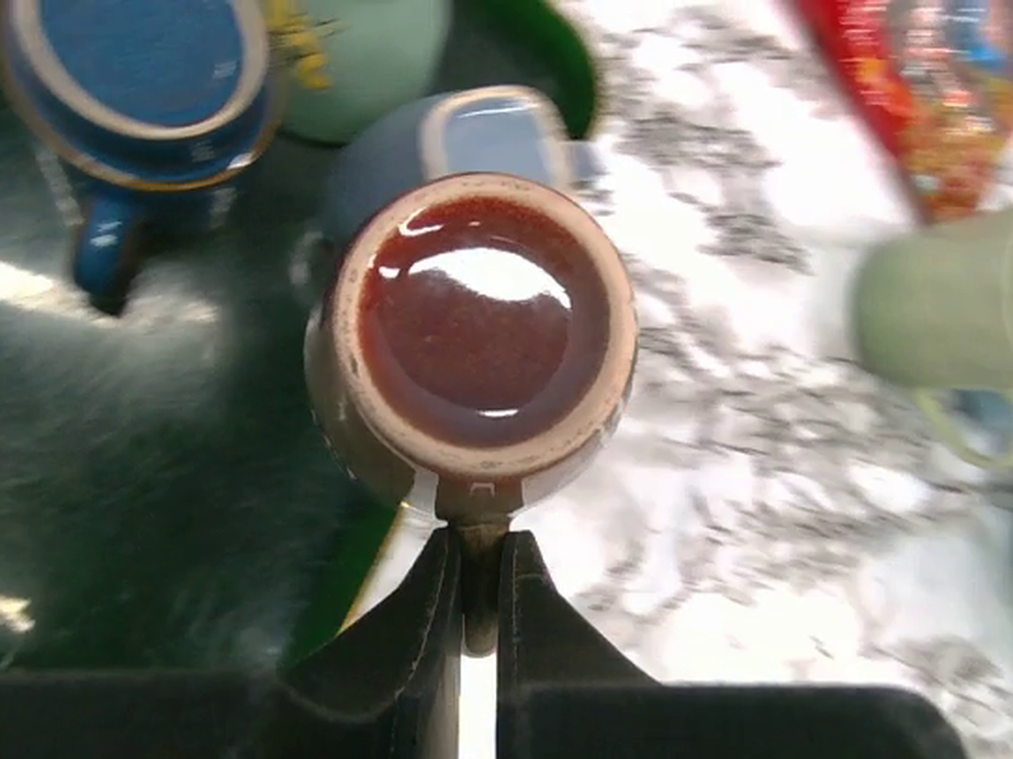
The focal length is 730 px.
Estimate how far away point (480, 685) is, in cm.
7.4
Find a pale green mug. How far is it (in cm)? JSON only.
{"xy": [991, 303], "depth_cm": 32.1}
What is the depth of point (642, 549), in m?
0.341
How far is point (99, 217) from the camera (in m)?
0.192
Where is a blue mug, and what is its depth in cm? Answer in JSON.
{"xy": [150, 94], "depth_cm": 16.6}
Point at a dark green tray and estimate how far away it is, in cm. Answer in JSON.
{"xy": [133, 498], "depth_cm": 24.3}
